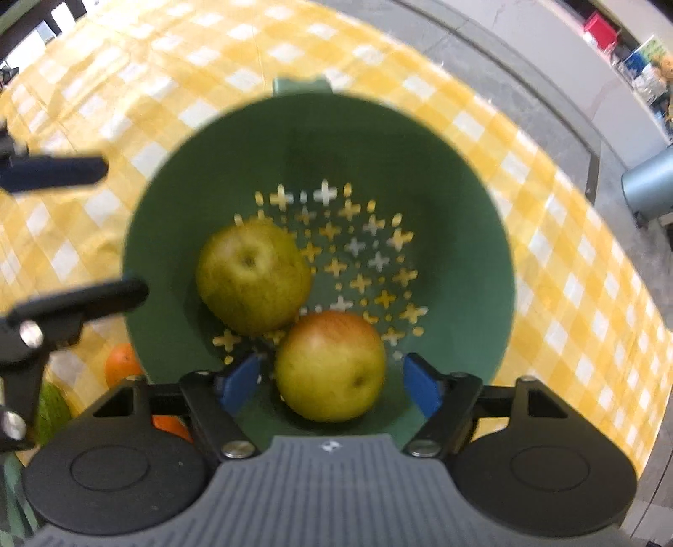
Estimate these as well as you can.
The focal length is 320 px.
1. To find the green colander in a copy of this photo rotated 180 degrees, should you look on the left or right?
Left.
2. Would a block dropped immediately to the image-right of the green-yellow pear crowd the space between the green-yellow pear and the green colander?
Yes.
